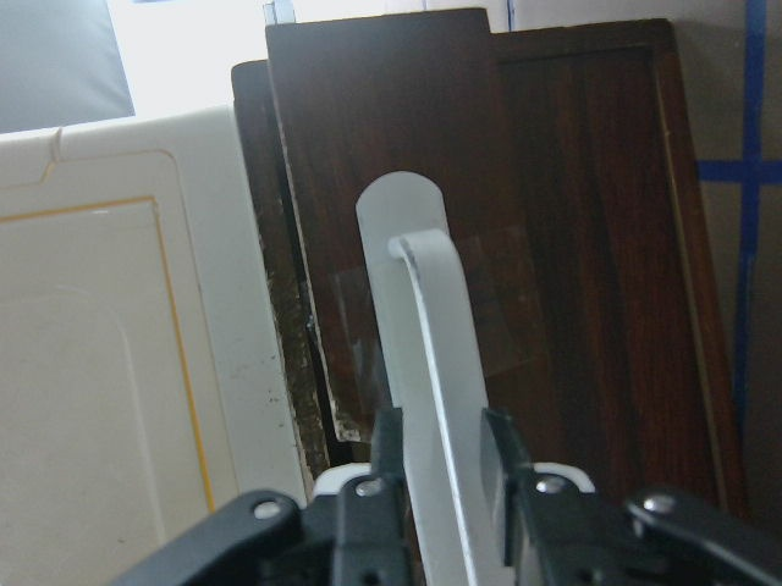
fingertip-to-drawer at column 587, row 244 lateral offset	Right 71 mm.
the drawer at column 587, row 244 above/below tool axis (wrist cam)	Up 38 mm.
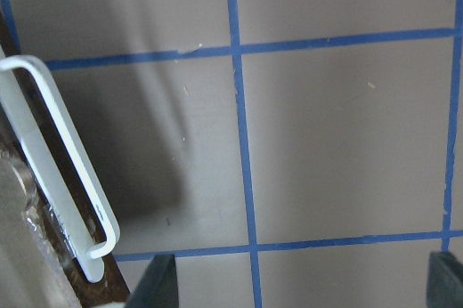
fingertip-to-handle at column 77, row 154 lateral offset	Left 164 mm.
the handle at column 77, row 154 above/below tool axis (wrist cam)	Up 10 mm.
